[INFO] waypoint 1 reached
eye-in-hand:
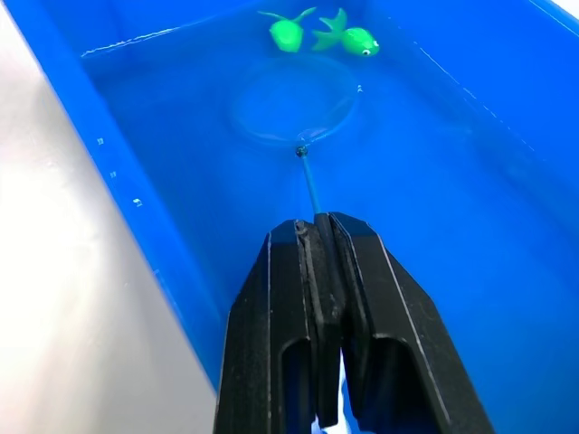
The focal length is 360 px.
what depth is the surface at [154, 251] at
Around 8.7 centimetres.
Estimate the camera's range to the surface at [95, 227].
Around 16.4 centimetres.
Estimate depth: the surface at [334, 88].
Around 19.1 centimetres.
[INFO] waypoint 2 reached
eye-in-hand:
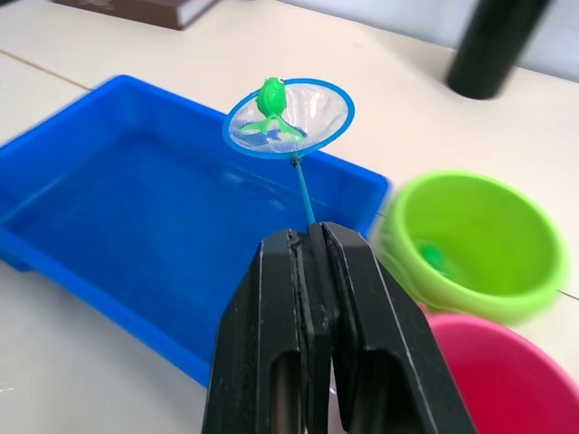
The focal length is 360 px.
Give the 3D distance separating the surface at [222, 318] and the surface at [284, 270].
Around 1.4 centimetres.
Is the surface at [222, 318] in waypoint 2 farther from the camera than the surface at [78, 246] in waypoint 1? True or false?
False.
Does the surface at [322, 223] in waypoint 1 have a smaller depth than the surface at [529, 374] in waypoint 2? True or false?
True.
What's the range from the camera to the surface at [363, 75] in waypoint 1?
Around 19.8 centimetres.
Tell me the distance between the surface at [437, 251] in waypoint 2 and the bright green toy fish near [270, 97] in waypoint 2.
Around 18.2 centimetres.
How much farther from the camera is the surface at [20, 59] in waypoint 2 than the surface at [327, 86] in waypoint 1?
29.3 centimetres.
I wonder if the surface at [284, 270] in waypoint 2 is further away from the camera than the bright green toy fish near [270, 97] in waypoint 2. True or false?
False.
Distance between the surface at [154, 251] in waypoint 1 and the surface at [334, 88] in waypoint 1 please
Around 14.2 centimetres.
